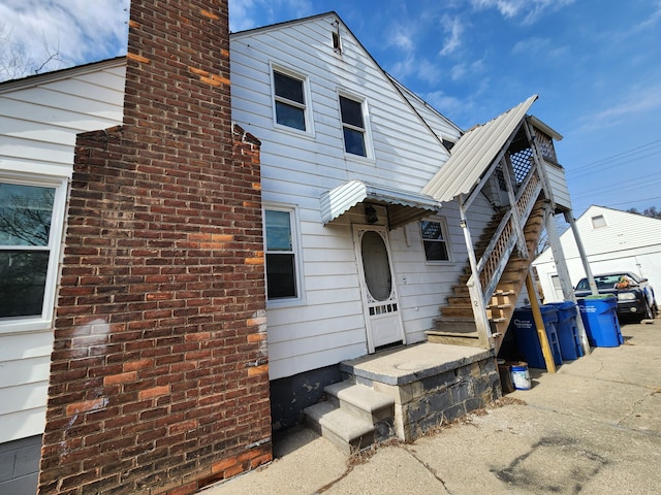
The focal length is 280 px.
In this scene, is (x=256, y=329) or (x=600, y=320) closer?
(x=256, y=329)

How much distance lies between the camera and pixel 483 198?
852cm

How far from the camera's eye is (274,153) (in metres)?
4.58

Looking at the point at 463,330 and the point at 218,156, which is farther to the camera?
the point at 463,330

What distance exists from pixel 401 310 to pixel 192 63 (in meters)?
4.95

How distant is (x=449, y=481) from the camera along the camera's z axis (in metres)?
2.47

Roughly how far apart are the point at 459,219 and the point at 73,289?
7.36m

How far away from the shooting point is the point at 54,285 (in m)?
2.81

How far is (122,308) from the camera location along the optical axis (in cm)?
255

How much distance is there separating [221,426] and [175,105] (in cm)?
346

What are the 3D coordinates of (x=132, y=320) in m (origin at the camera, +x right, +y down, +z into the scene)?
(-1.79, 0.66, 2.57)

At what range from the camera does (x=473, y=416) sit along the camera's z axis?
12.3ft

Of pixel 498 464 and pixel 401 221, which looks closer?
pixel 498 464

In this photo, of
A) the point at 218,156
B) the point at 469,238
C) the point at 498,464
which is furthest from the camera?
the point at 469,238

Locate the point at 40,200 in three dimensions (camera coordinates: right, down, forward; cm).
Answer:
(-302, -49, 296)

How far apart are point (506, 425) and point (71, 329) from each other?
182 inches

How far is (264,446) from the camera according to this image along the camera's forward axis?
297 centimetres

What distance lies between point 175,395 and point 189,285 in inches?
40.0

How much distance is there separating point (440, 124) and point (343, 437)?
31.1ft

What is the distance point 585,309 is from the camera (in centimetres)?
685

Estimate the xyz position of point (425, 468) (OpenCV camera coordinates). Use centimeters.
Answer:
(89, 209, 268)

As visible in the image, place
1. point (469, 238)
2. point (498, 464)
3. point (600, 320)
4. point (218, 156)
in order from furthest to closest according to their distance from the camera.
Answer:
point (600, 320) > point (469, 238) > point (218, 156) > point (498, 464)

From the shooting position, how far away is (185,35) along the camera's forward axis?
346cm
